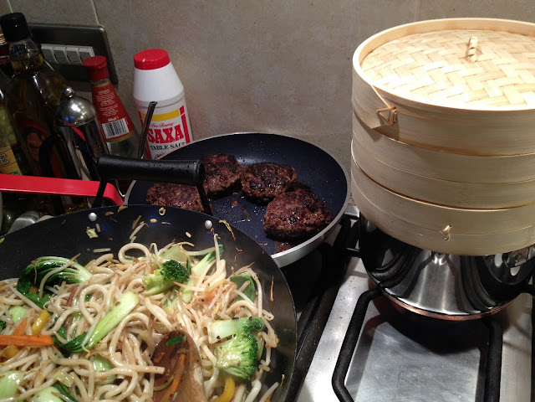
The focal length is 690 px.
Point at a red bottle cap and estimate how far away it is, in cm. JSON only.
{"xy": [151, 59], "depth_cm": 98.7}
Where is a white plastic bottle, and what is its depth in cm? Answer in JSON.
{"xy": [166, 99], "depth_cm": 100.5}
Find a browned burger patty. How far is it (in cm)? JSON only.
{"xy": [295, 216], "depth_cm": 91.3}
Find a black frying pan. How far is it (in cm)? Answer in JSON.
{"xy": [277, 152], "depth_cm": 105.9}
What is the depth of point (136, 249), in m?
0.873
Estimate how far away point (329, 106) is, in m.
0.992
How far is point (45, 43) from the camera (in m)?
1.081
